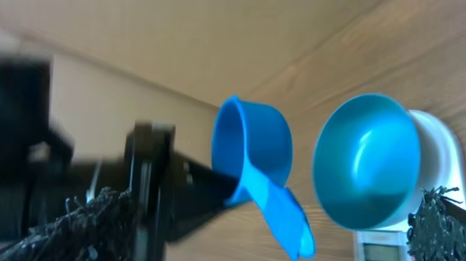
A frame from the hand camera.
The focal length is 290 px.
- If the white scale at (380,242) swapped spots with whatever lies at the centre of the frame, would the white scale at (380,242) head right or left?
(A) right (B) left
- (B)
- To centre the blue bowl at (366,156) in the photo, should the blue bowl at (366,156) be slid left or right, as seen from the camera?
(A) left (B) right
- (A)
